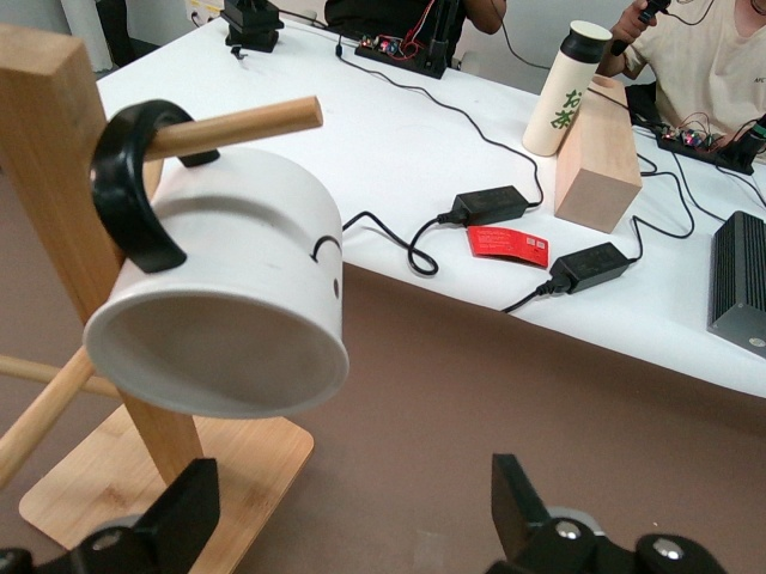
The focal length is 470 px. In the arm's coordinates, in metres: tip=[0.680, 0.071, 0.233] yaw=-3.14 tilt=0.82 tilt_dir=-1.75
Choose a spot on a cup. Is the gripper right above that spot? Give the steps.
Cup: at (229, 288)
Spot straight below the gripper: below the picture
Gap right in the picture: about -0.048 m
Gap up in the picture: about 0.037 m
Picture right, in the arm's axes = (cos(yaw), sin(yaw)) = (cos(-3.14), sin(-3.14)) = (-1.000, -0.002)
Picture up, in the arm's axes = (-sin(yaw), cos(yaw)) = (0.002, -1.000)
Move = gap right * picture right + gap up * picture up = -0.048 * (-1.000, -0.002) + 0.037 * (0.002, -1.000) = (0.048, -0.037) m
New position = tip + move = (0.680, 0.071) + (0.048, -0.037) = (0.728, 0.034) m
Distance to move = sqrt(0.048^2 + (-0.037)^2) = 0.061 m
Lined up (within 0.02 m)? 0.061 >= 0.02, so no
